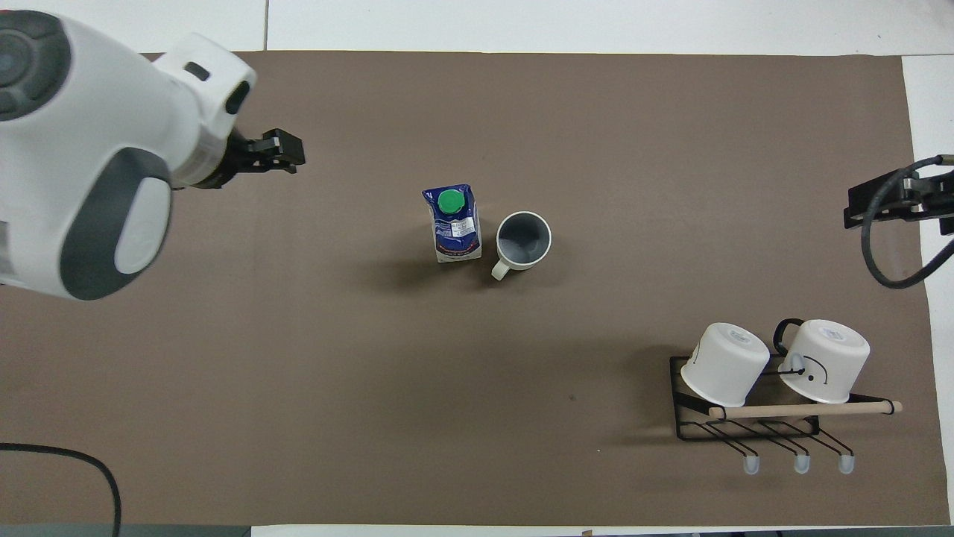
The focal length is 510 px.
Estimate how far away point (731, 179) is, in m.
0.88
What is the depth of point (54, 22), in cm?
28.6
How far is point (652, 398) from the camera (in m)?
0.84
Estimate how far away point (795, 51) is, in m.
0.90
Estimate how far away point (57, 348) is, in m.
0.84
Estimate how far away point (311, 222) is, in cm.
87.2
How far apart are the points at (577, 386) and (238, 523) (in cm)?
58.1
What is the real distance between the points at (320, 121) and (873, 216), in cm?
78.7
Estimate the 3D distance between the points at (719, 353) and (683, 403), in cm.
16.4
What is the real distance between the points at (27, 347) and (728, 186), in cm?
120.3
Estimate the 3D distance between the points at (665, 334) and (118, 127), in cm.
77.7
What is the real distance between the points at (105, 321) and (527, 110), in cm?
79.1
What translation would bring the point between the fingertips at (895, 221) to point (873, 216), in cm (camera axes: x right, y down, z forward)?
-5.7, 0.0, -4.6
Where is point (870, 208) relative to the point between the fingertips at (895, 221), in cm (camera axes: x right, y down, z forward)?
-7.5, -0.6, -6.5
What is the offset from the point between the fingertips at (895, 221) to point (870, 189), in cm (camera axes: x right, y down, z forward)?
-7.4, -2.1, -6.5
